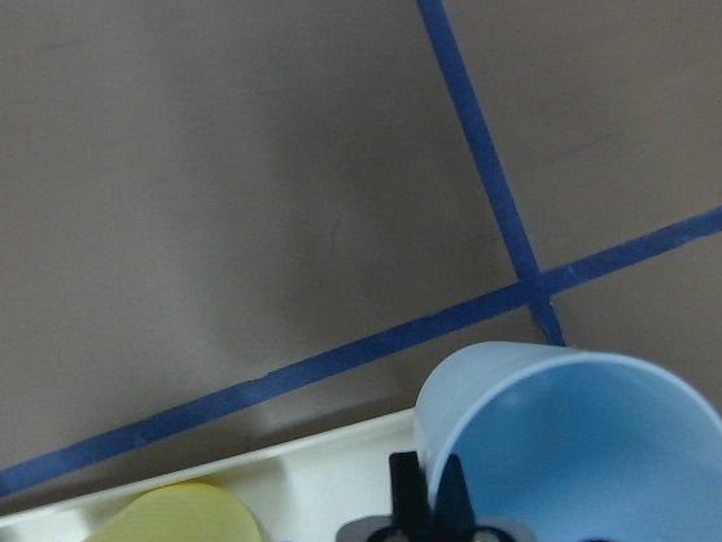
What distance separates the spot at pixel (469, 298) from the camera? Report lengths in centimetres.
24.5 centimetres
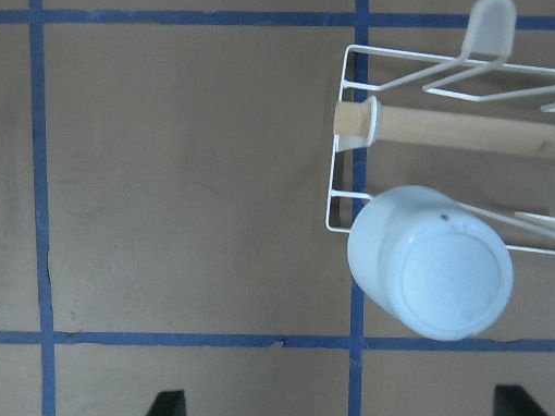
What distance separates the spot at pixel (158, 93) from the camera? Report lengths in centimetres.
37.8 centimetres
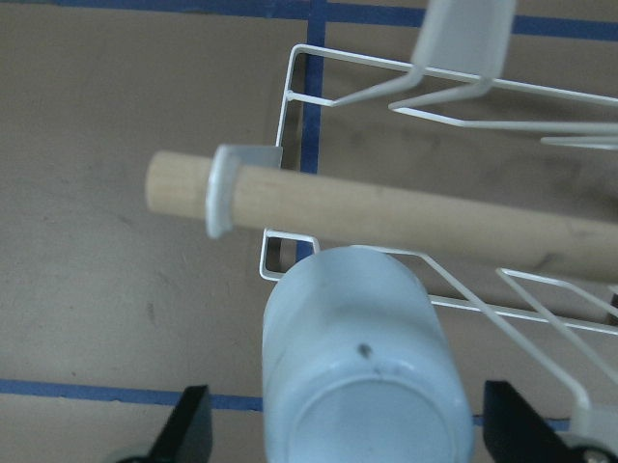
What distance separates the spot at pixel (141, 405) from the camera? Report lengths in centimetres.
29.0 centimetres
